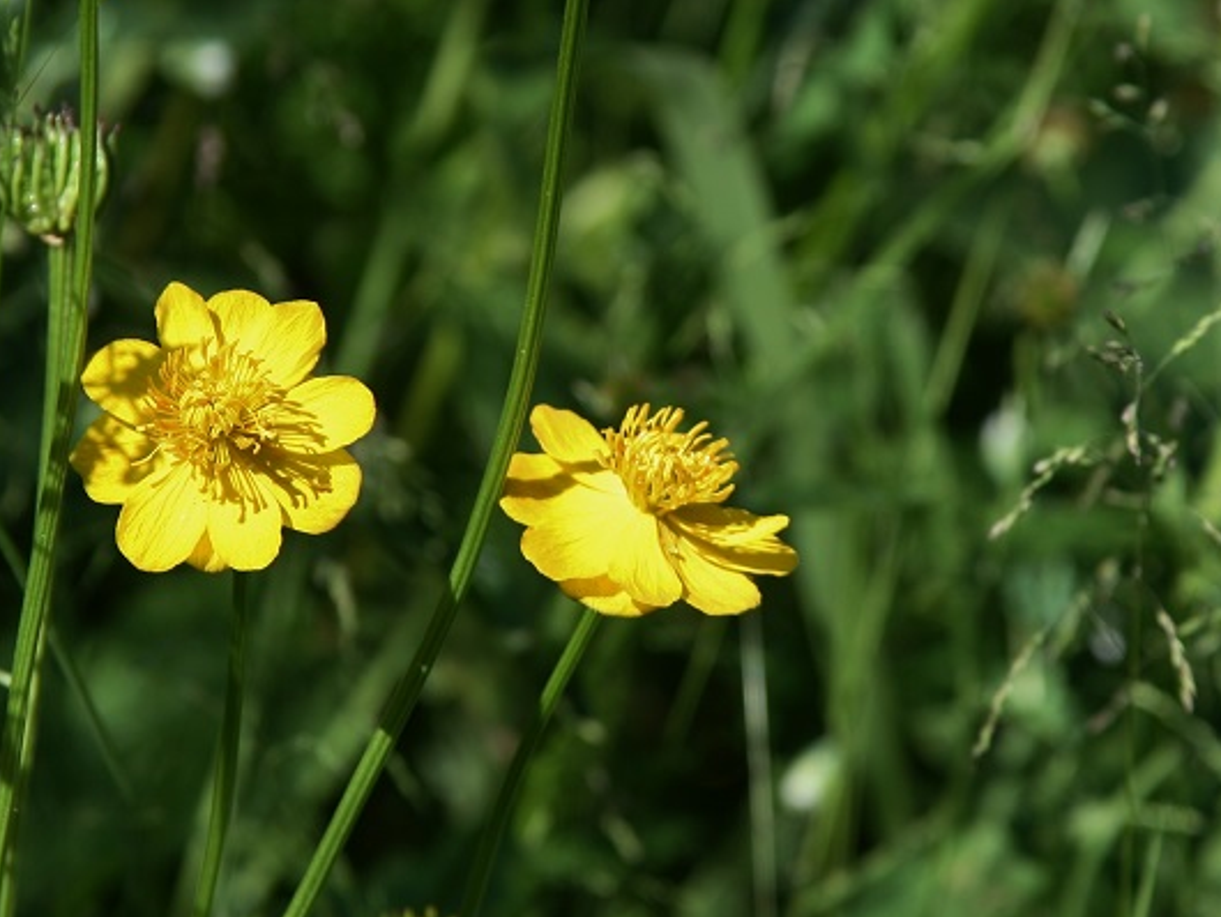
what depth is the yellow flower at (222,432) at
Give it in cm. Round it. Around 40 centimeters.
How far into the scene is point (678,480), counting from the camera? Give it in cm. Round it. Around 40 centimeters.
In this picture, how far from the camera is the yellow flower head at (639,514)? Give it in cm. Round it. Around 40 centimeters.
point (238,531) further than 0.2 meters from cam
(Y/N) Y.
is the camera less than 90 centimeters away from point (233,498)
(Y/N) Y.
